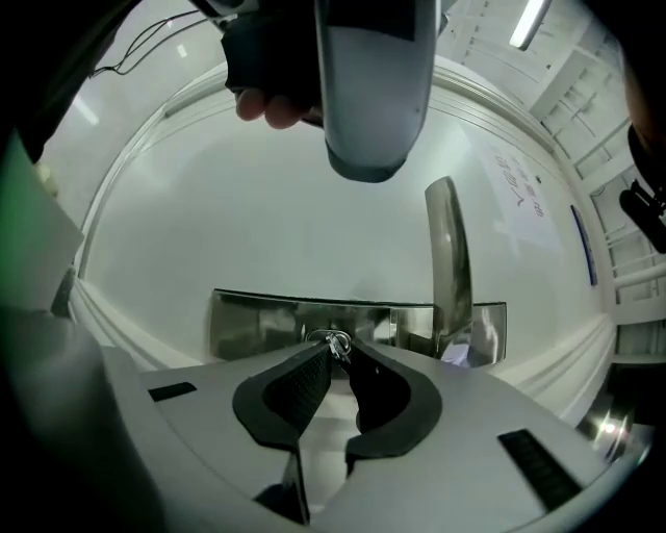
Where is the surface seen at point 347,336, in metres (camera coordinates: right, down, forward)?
(0.009, 0.060, 0.125)

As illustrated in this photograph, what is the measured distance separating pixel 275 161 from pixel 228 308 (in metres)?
0.20

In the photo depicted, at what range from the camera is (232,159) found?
0.674ft

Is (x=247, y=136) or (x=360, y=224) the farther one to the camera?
(x=247, y=136)

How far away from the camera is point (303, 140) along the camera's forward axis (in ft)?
0.70

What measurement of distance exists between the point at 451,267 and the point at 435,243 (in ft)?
0.07

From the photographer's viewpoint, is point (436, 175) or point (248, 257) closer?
point (248, 257)

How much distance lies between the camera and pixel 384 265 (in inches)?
5.93

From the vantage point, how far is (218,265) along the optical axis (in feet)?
0.50

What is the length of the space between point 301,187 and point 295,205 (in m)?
0.03

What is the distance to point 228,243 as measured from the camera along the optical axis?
0.16 meters

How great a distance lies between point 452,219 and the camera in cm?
8.4

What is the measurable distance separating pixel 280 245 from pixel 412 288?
14.0cm

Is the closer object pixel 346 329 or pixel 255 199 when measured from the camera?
pixel 346 329

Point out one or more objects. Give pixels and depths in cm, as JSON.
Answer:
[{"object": "silver lever handle", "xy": [450, 260], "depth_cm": 8.1}, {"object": "brushed-metal lock plate", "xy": [272, 327], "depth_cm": 13.0}]

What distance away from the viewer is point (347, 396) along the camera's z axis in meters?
0.11

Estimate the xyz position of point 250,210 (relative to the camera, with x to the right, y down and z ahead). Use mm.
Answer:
(-105, -67, 173)

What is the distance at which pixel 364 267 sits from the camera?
151 millimetres
